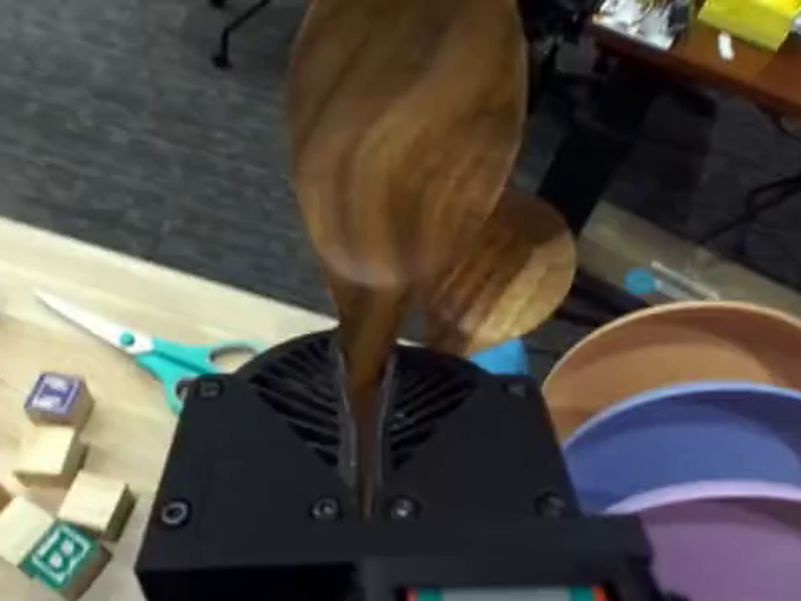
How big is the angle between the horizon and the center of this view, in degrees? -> 50
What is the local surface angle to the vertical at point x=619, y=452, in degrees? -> 33
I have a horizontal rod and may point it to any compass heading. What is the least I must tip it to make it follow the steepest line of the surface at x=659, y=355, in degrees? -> 63
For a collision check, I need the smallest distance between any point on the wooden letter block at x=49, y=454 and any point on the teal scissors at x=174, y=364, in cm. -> 5.9
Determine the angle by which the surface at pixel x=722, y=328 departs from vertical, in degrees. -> 4
